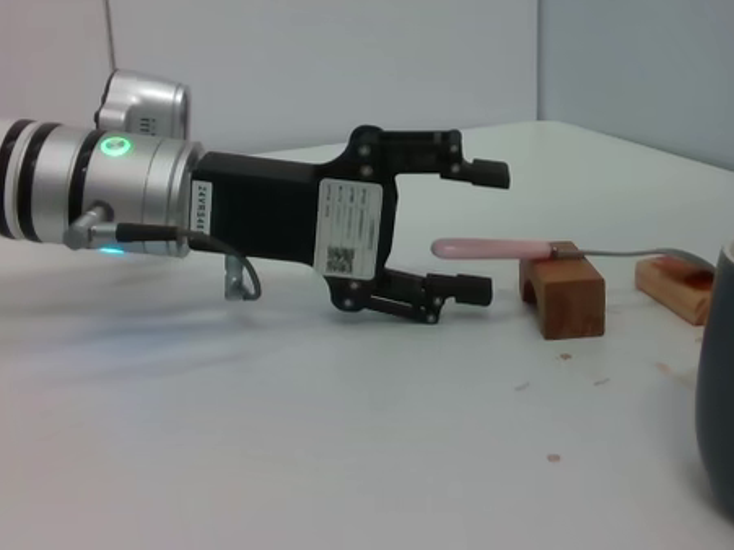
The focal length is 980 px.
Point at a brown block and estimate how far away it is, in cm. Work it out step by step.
Location: (567, 288)
Edges: (562, 259), (562, 339)
Span in the image = 339 - 259 = 80 px
True span ≈ 4.0 cm
Depth = focal length * true span / span in the image = 980 * 4.0 / 80 = 49.0 cm
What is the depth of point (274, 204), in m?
0.459
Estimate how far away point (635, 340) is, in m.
0.465
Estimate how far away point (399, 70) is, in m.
0.917
